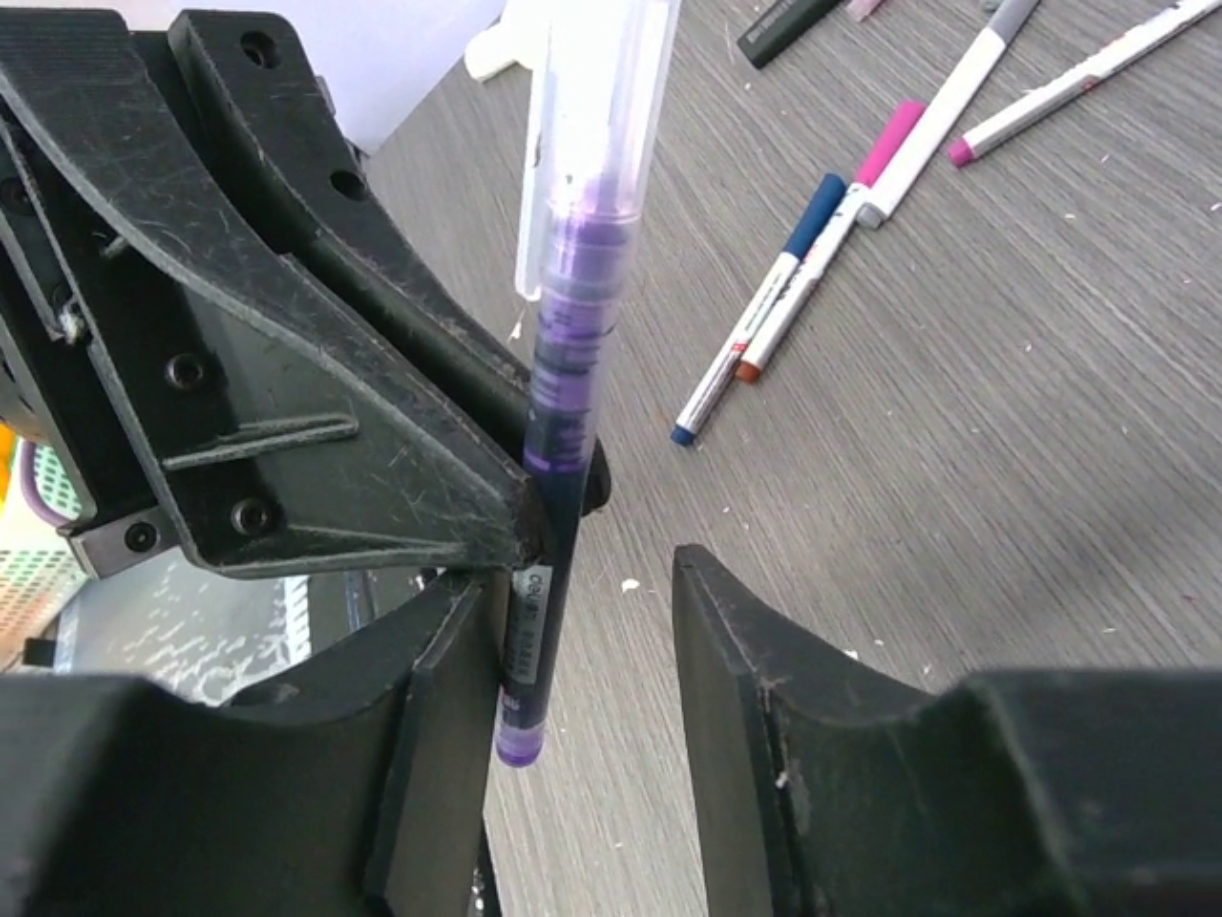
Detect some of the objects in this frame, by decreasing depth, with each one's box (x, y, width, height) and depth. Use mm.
white marker: [857, 0, 182, 229], 314 mm
white marker: [947, 0, 275, 168], 273 mm

